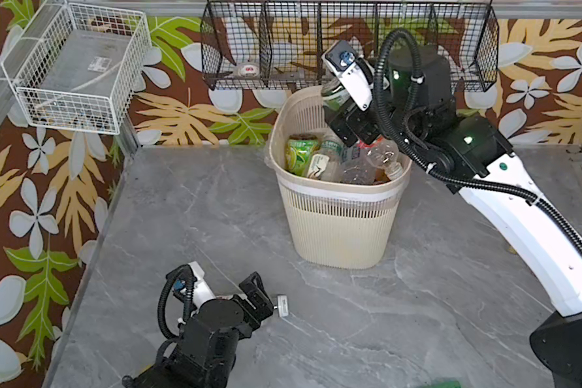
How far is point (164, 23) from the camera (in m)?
0.988
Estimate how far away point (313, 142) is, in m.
0.893
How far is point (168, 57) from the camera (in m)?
1.053
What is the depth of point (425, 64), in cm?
52.1
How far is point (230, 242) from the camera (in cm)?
106.1
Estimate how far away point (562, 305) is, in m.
0.507
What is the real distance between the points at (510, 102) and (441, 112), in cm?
68.3
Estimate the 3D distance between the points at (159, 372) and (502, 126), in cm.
97.2
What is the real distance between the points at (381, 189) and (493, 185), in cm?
28.0
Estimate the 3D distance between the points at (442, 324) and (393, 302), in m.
0.103
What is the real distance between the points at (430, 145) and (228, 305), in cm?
33.0
